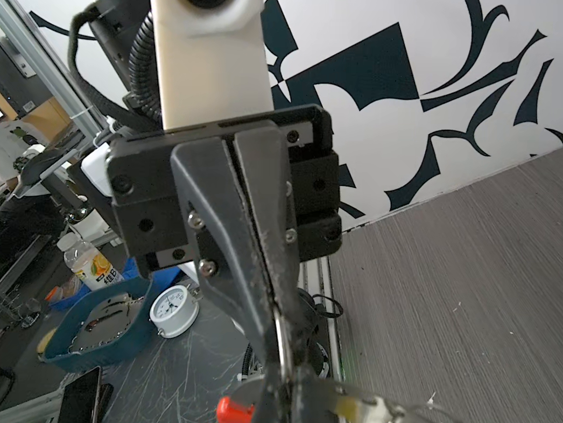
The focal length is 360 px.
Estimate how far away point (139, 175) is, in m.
0.147
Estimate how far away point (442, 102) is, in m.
0.658
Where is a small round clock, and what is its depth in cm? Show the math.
Position in the image: (173, 310)
Opposite edges: (160, 294), (187, 329)
Span in the image = √((187 - 160)² + (329 - 294)²) = 44 px
Actual span ≈ 9.1 cm
Distance from the camera = focal length · actual span / span in the image = 360 · 9.1 / 44 = 74.5 cm
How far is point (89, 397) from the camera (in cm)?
63.4
